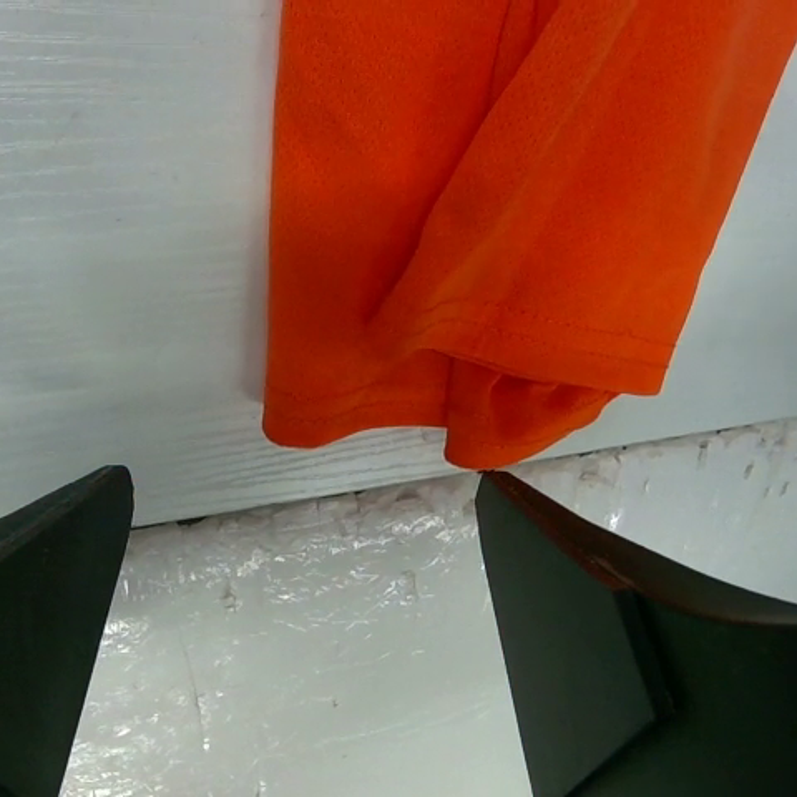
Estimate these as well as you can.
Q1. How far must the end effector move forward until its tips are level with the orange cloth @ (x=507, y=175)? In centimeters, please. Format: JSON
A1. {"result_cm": 4.2}

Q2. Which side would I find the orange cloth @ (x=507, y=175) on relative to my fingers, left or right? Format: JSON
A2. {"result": "right"}

